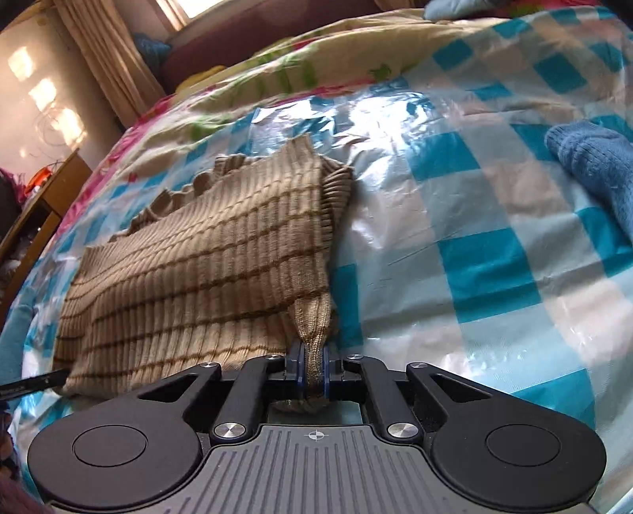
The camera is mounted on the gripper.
distance from camera to the spot at pixel [175, 119]? I need it in millimeters. Somewhere near 597 mm.
What distance is the spot at pixel [330, 164] from the camera at? I need it in millimeters. 240 mm or so.
What's the camera depth reading for the spot at pixel [378, 372]? I need it in millimeters. Somewhere near 86 mm.
Depth to the spot at pixel [127, 288], please. I need it in millimeters. 219 mm or so.
Find the real distance, not the image one, between the spot at pixel [82, 173] and the spot at pixel [330, 164]. I need it in millimeters. Somewhere around 1603 mm.
What's the depth to the spot at pixel [205, 271]? I need it in millimeters. Maybe 201 mm.
